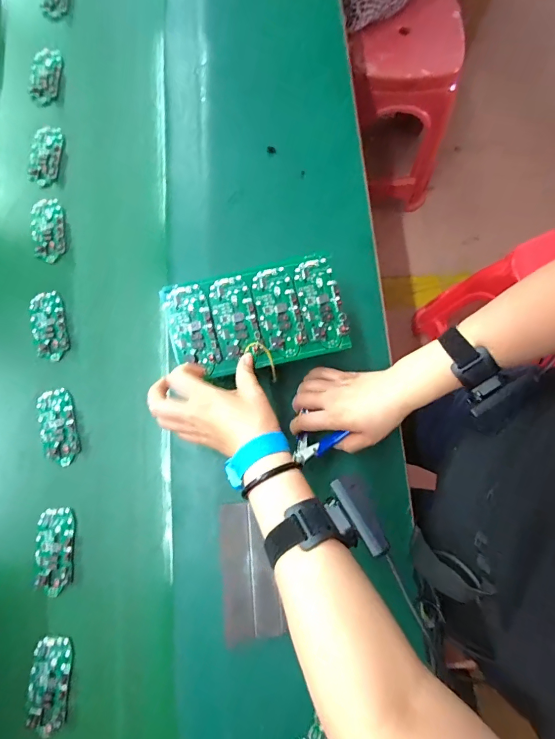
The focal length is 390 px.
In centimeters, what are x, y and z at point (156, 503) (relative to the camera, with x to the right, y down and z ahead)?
(-14.8, 16.4, 47.9)

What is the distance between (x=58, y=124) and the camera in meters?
0.59

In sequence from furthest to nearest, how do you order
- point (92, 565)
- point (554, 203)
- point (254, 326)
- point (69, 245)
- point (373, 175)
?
point (554, 203)
point (373, 175)
point (69, 245)
point (92, 565)
point (254, 326)

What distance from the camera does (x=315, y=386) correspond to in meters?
0.46

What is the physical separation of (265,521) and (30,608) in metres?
0.35

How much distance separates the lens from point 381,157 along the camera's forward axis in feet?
3.76

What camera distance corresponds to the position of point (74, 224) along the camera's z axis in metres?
0.56

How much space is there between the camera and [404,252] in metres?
1.39

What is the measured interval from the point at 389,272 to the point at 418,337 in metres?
0.28

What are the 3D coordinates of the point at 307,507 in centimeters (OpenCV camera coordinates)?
(2.4, 11.0, 31.4)

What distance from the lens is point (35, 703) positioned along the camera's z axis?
434mm

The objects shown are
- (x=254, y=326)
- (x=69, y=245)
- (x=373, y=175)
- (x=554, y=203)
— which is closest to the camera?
(x=254, y=326)

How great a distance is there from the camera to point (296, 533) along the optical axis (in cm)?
30.1

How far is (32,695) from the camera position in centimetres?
43.5

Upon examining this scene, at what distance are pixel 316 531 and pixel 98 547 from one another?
31.5cm

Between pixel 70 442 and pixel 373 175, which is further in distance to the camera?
pixel 373 175

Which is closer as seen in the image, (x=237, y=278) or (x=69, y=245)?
(x=237, y=278)

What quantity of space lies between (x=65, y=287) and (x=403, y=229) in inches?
44.45

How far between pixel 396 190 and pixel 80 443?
1.12m

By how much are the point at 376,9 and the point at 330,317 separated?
33.39 inches

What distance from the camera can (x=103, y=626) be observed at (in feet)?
1.47

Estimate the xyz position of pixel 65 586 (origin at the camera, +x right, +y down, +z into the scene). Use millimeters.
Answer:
(-249, 255, 462)

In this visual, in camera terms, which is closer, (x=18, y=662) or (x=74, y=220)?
(x=18, y=662)
